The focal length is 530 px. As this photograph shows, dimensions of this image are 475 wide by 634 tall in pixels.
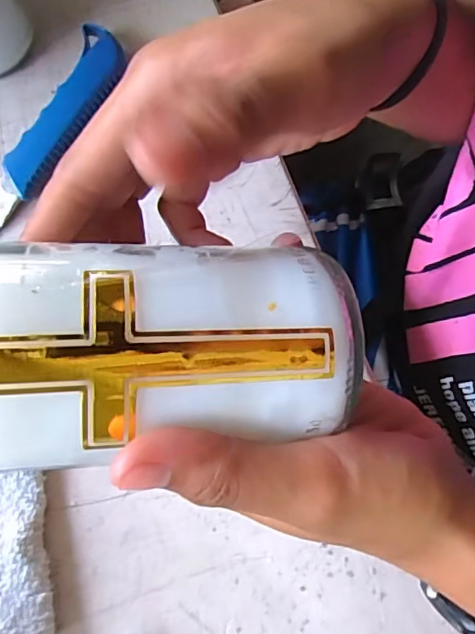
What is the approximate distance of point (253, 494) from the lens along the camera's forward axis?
0.503 feet

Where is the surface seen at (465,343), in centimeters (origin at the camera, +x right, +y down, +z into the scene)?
(14.1, 1.3, 32.8)

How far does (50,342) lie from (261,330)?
5.6 cm

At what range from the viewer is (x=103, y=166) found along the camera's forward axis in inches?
6.57

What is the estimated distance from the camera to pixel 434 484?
170 mm

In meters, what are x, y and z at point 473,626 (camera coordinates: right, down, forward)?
(0.082, 0.104, 0.195)

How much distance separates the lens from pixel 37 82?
348 millimetres

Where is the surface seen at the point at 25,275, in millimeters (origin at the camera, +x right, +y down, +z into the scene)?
(-62, -14, 158)

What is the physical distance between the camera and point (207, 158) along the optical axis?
0.390 ft

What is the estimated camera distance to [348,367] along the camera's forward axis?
6.25 inches

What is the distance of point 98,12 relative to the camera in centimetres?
36.1

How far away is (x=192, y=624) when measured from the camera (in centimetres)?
26.2

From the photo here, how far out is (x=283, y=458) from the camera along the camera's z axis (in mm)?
156

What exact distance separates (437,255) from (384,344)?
10.8 cm
